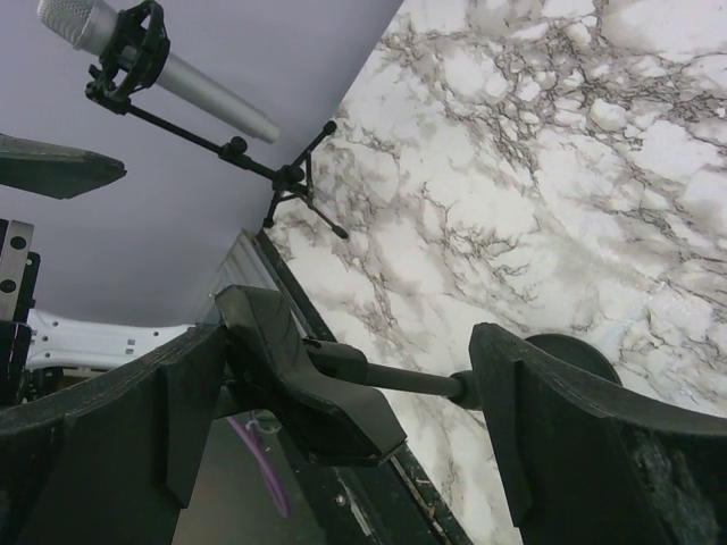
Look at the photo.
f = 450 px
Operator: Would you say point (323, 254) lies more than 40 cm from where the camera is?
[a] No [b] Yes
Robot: [b] Yes
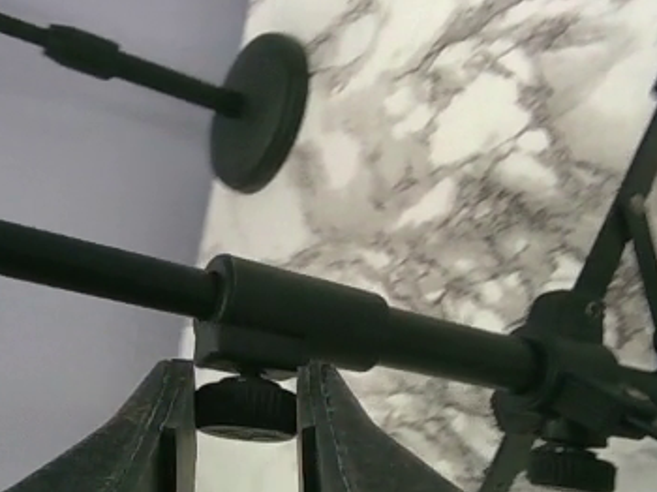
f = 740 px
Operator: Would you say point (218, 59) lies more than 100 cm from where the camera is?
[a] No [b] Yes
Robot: [a] No
